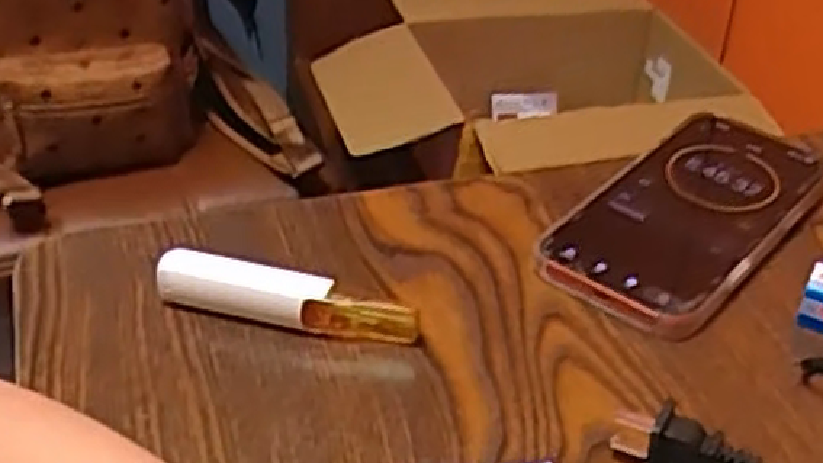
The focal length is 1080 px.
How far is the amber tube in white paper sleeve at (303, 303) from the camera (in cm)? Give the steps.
Edge pixels: (155, 271), (418, 326)
True span ≈ 10.7 cm
Span in the image = √((418 − 155)² + (326 − 271)²) = 269 px
Depth = focal length × true span ÷ span in the image = 1080 × 10.7 ÷ 269 = 43.0 cm
